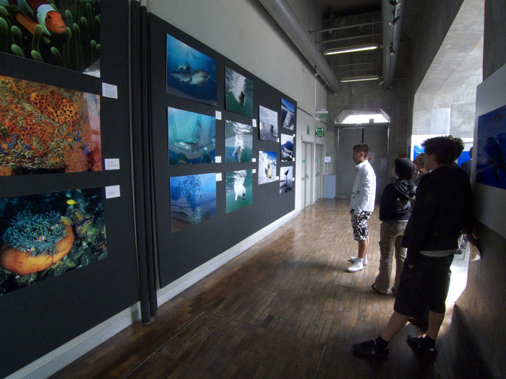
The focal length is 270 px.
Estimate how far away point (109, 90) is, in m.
2.311
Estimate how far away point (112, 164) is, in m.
2.350
